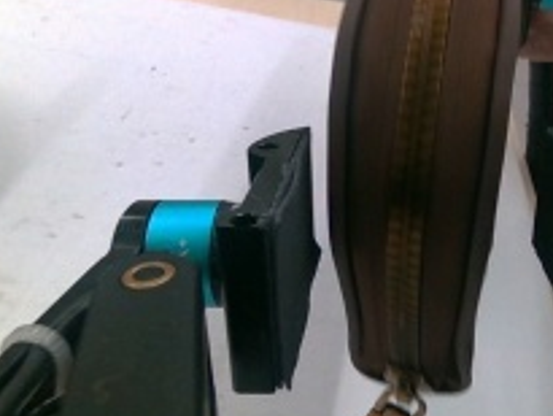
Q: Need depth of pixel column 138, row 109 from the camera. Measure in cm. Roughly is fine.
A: About 36 centimetres.
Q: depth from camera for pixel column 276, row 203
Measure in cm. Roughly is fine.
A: About 9 centimetres.
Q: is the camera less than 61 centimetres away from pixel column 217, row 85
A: yes
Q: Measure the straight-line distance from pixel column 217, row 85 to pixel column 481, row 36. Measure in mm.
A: I get 323 millimetres.
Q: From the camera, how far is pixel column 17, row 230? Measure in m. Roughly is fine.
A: It's about 0.28 metres away.
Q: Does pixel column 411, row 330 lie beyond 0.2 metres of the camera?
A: no
